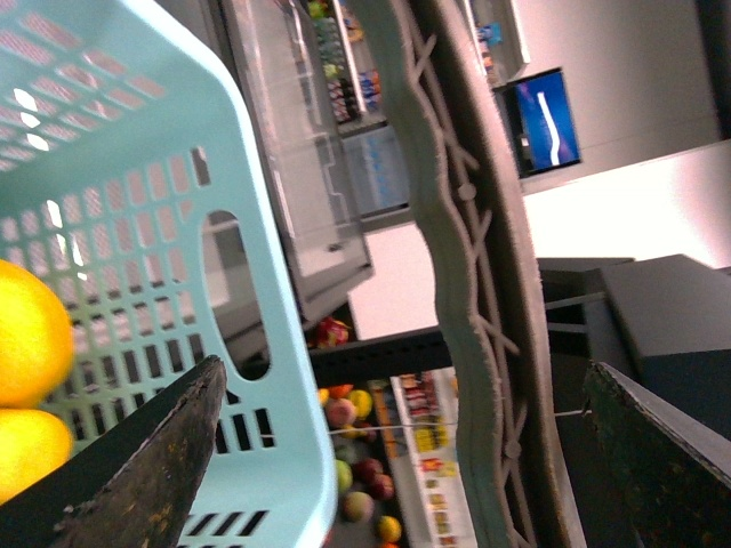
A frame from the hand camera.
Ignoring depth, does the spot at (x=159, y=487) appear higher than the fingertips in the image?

no

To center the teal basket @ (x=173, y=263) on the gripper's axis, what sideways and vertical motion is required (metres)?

left by 0.129 metres / down by 0.064 metres

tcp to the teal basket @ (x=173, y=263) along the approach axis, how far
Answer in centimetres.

17.4 centimetres

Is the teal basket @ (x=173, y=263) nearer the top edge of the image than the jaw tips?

yes

